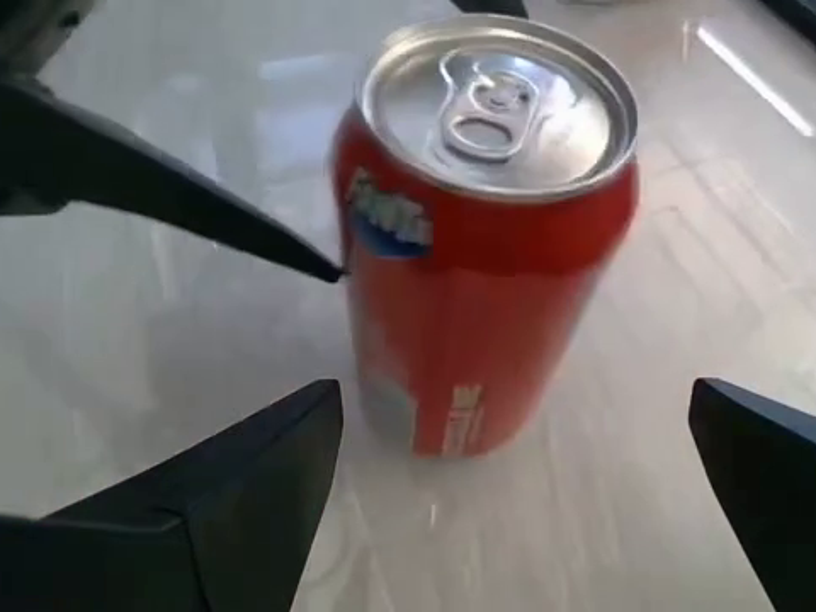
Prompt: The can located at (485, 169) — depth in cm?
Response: About 10.5 cm.

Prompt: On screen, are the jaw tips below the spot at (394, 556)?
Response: No.

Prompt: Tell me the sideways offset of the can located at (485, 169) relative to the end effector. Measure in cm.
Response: Left by 0.8 cm.

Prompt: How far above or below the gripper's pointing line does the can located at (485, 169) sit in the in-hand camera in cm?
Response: Up by 4.3 cm.

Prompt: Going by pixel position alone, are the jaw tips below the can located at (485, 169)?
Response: Yes.

